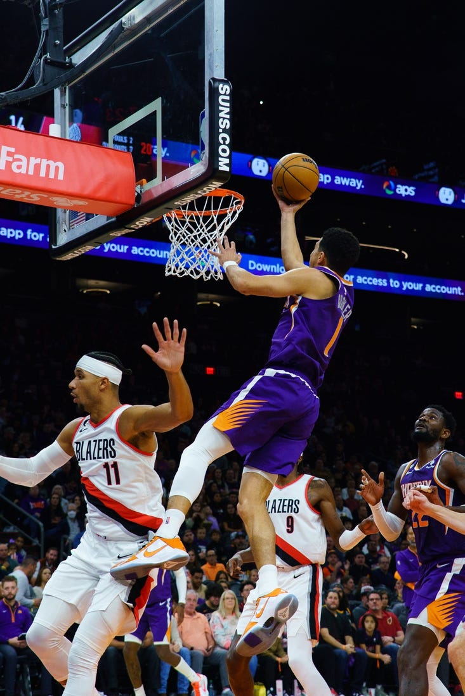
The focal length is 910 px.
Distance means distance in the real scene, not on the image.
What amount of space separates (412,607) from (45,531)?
28.8 ft

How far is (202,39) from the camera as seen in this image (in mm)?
6773

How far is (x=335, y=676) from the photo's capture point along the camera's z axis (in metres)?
12.3

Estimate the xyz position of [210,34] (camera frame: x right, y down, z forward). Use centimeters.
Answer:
(-16, -228, 660)

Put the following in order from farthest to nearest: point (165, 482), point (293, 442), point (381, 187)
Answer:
point (381, 187), point (165, 482), point (293, 442)

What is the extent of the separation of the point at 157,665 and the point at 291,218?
24.9 feet

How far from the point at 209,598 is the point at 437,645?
636 centimetres

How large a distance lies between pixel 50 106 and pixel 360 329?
59.2ft

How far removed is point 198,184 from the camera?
6.55 metres

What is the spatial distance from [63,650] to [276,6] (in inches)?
865

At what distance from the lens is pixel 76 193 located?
22.9 ft

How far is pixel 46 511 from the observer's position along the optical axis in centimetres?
1466

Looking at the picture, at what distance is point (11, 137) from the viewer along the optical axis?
6.74 metres

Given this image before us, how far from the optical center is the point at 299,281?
5398 mm

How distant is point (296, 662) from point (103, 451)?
2.54 m

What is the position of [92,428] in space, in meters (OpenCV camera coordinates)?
(-0.96, 0.55, 6.21)

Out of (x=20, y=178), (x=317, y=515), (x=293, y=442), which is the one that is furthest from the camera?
(x=317, y=515)

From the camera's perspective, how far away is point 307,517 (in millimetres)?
8148

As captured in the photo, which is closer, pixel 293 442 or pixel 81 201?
pixel 293 442

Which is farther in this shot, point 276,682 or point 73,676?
point 276,682

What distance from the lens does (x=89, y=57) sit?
762 cm

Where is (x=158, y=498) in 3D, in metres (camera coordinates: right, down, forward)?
(-0.51, 1.03, 6.25)

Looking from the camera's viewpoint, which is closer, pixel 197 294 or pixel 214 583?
pixel 214 583
